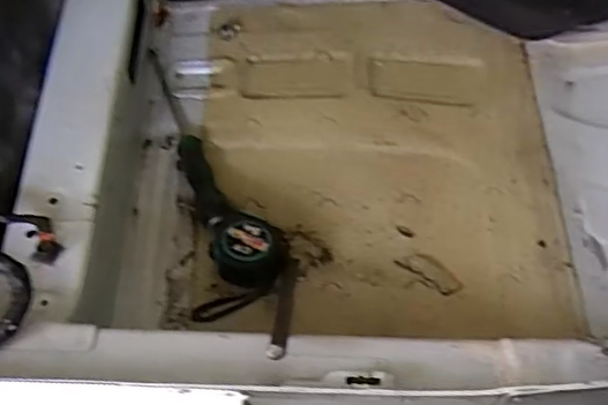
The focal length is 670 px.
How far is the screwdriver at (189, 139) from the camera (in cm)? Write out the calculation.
Opposite edges: (147, 52), (225, 216)
Actual size across the view ≈ 19.8 cm
Size in the image = sqrt((225 - 147)^2 + (216 - 52)^2) = 182 px
Depth = focal length * actual size / size in the image = 670 * 19.8 / 182 = 72.9 cm
